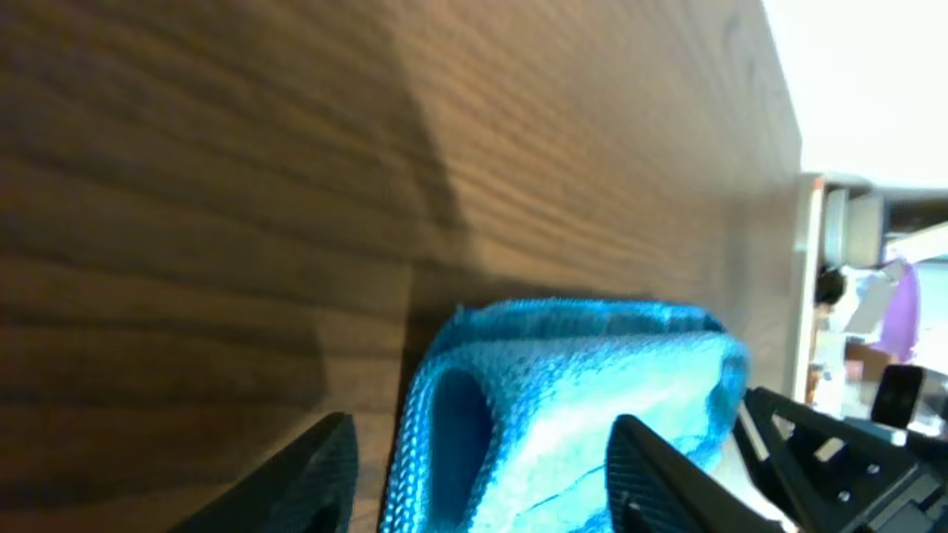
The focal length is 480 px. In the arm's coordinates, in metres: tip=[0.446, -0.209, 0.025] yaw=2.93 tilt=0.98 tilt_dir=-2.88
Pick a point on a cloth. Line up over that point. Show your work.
Cloth: pixel (541, 364)
Where the gripper would land: (360, 400)
Error right in the image ≈ 0.034 m
Error up in the image ≈ 0.007 m
Image right, in the arm's axes = (cos(yaw), sin(yaw)) = (cos(2.93), sin(2.93)) = (-0.978, 0.210)
Image up, in the arm's axes = (-sin(yaw), cos(yaw)) = (-0.210, -0.978)
Move = error right * image right + error up * image up = 0.034 * (-0.978, 0.210) + 0.007 * (-0.210, -0.978) = (-0.035, 0.000) m
New position = tip + move = (0.446, -0.209) + (-0.035, 0.000) = (0.411, -0.209) m
Distance to move = sqrt((-0.035)^2 + 0.000^2) = 0.035 m
Lined up to begin with (within 0.02 m)? 0.035 >= 0.02, so no
